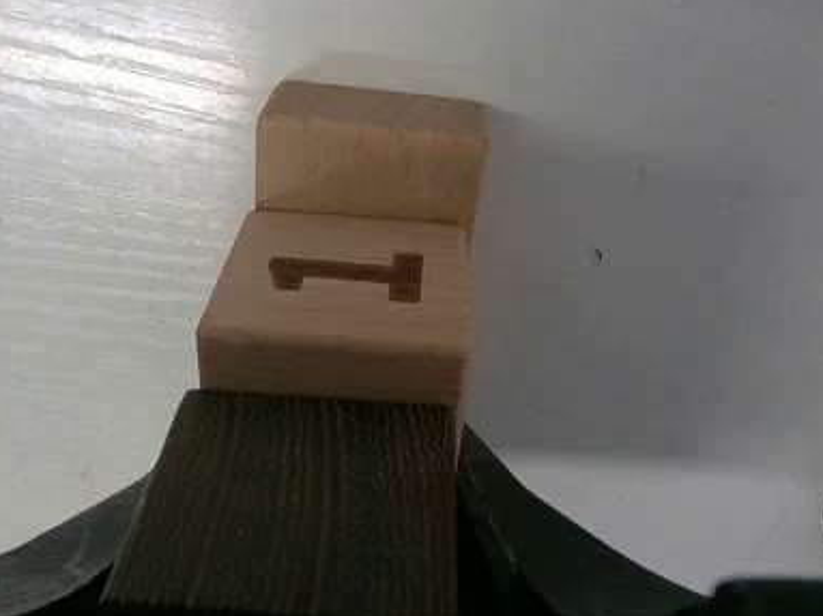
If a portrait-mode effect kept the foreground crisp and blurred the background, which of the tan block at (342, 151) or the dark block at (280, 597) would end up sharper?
The dark block

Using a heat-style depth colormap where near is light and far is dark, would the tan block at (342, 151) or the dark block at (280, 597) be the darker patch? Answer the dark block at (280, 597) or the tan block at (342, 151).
The tan block

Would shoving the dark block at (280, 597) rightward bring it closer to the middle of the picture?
Yes

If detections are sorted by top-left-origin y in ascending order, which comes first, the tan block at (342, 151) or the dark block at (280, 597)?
The tan block

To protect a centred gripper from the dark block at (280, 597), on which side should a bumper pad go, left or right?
Left

